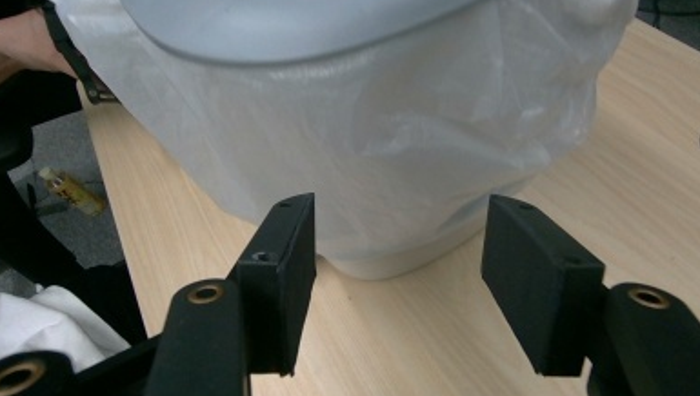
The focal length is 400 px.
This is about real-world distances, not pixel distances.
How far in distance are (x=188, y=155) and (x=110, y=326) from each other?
1.117 feet

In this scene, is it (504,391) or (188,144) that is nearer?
(188,144)

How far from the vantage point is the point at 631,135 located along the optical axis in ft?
1.169

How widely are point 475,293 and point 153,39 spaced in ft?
0.897

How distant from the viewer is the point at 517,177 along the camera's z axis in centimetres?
17.4

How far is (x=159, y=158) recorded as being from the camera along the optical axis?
43.8 centimetres

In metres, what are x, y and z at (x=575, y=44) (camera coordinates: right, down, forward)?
(0.081, -0.055, 0.139)

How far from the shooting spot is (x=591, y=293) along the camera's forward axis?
0.069 metres

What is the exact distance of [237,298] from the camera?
0.066 metres

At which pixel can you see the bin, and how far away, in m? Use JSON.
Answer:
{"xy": [359, 140], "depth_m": 0.139}

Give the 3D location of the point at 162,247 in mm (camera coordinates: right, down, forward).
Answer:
(-177, 47, 378)

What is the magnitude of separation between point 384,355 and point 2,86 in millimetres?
493

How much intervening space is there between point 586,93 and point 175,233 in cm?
35.5

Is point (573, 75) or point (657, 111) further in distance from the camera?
point (657, 111)

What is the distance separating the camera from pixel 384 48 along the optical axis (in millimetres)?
118

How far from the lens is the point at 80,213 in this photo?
126.9cm

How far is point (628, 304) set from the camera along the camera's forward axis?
6.3cm

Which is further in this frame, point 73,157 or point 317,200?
point 73,157
